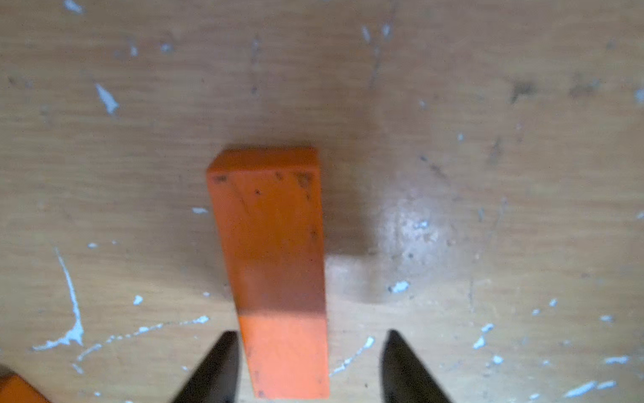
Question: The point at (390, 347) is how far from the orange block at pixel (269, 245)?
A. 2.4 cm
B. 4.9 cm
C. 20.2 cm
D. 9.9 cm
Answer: B

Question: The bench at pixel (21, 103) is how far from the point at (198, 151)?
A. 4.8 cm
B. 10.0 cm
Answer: A

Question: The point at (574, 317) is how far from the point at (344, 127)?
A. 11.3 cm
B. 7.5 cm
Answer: A

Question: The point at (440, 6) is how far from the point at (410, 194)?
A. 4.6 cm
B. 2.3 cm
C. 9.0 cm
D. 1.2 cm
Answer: A

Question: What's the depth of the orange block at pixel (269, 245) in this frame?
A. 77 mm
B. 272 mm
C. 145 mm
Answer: A

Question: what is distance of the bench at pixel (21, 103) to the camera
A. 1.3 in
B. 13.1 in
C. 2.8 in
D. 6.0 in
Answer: C

